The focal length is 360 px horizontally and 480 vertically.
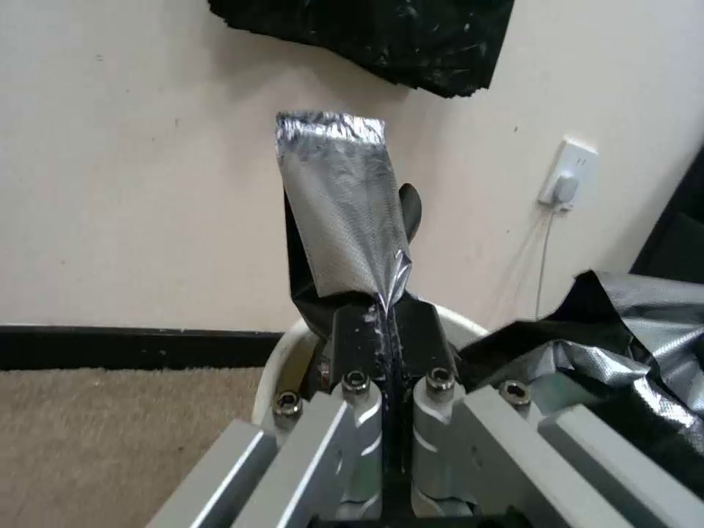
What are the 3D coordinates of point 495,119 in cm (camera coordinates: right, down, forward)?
(21.8, -17.0, 54.2)

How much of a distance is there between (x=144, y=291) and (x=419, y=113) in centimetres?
43.1

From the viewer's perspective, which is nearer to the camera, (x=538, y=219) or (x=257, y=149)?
(x=257, y=149)

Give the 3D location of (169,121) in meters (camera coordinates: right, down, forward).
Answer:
(-0.217, -0.130, 0.418)

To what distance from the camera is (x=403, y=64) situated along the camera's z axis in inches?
15.91

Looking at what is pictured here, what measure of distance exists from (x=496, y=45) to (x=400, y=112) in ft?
0.47

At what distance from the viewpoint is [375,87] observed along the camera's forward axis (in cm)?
47.4

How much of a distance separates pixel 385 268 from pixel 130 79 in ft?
1.28

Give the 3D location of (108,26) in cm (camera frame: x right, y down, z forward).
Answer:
(-25.3, -18.8, 36.4)

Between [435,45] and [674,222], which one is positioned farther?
[674,222]

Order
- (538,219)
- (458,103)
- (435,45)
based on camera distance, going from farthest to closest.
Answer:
(538,219) > (458,103) > (435,45)

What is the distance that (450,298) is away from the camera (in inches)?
26.93

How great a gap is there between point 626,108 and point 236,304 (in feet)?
2.26

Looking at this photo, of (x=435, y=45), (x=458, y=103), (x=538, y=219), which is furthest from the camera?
(x=538, y=219)

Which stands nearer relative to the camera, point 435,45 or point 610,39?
point 435,45

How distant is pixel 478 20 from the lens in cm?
38.4

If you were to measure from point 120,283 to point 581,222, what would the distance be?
79.2cm

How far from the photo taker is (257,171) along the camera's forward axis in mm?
475

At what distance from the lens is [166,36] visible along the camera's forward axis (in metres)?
0.38

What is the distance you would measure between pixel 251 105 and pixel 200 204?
0.12 metres

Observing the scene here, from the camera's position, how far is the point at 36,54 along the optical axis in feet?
1.17

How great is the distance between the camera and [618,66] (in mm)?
555

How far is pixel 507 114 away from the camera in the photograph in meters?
0.54
